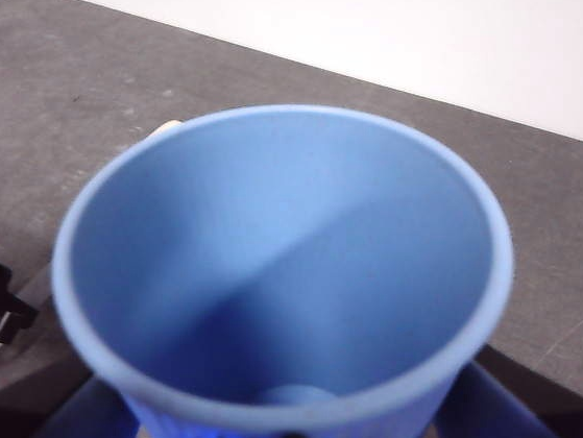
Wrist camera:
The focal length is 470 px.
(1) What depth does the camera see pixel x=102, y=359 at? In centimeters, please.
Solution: 6.5 centimetres
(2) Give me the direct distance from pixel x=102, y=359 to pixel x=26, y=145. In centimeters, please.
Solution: 57.8 centimetres
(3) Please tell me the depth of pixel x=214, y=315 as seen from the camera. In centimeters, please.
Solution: 13.2 centimetres
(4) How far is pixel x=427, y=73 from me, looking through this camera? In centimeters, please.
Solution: 71.5 centimetres
